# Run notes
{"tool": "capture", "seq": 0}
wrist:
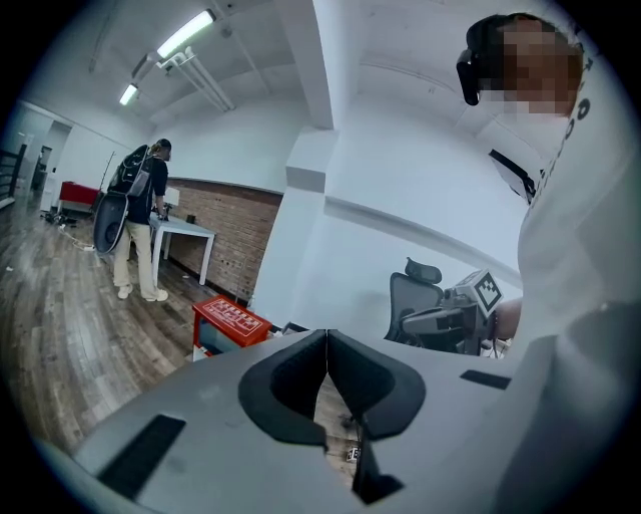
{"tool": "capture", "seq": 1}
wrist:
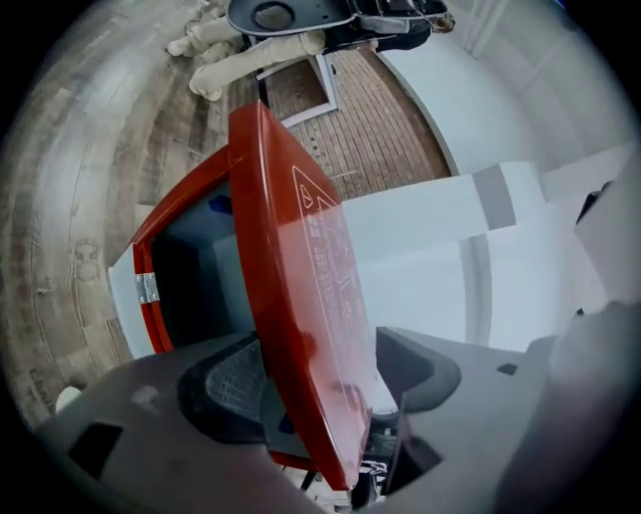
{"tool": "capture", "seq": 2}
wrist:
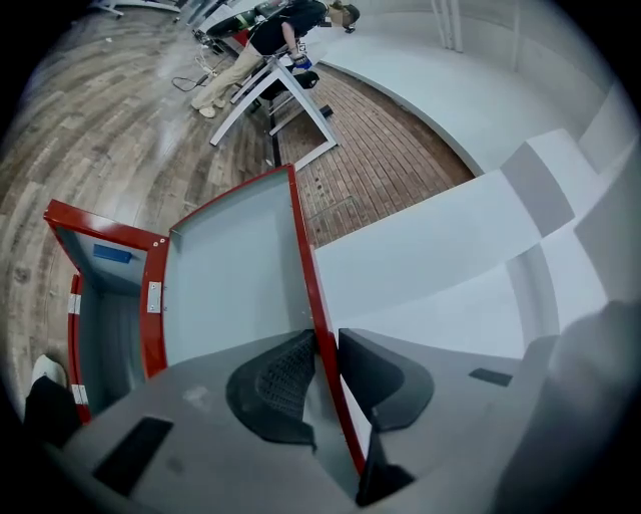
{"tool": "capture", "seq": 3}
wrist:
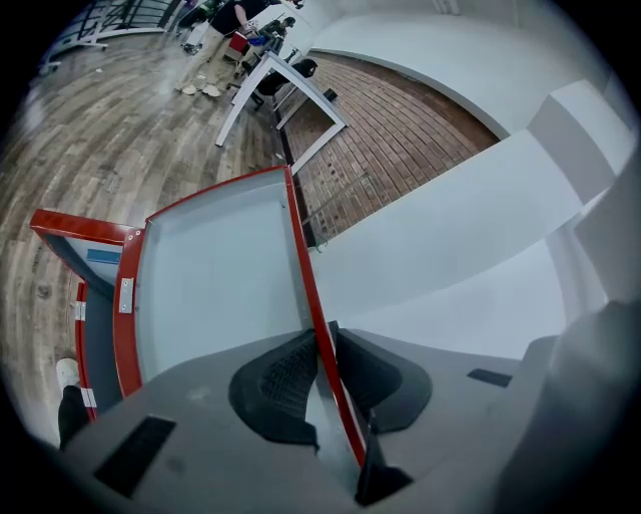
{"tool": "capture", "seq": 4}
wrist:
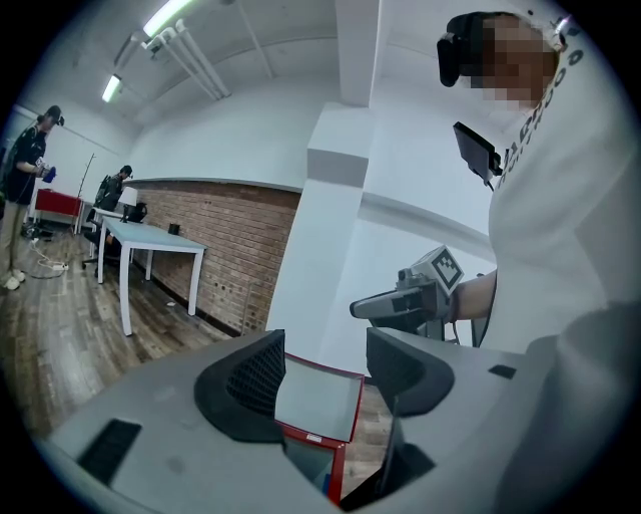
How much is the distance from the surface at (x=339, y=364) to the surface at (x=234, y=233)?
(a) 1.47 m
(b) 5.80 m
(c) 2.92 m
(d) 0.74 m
a
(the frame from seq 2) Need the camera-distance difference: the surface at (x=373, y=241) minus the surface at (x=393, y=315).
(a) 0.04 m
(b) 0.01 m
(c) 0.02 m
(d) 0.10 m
d
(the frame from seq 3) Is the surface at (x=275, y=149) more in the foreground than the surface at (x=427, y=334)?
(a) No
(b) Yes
a
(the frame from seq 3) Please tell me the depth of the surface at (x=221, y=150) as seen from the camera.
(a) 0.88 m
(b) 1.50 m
a
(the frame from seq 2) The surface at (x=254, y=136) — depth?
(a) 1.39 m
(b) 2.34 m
a
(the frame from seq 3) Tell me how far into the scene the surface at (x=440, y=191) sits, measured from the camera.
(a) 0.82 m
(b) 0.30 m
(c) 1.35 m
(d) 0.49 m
d
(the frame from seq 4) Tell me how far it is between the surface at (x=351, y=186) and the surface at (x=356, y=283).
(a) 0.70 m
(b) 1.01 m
a
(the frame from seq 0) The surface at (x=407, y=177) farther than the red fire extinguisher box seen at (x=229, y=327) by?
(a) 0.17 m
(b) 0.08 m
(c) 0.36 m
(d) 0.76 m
d
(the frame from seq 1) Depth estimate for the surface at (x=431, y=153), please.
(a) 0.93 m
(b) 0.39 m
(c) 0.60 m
a
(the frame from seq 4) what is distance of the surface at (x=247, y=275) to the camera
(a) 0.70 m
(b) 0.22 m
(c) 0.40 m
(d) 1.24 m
d
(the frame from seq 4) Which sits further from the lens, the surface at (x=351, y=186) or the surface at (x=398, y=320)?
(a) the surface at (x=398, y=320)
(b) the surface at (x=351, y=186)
b
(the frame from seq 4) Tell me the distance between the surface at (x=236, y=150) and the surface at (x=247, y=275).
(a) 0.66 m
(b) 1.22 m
b
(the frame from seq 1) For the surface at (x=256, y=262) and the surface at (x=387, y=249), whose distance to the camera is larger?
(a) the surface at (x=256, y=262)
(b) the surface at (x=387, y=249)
b
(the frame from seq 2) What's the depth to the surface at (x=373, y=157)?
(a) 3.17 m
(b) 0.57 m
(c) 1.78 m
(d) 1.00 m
d
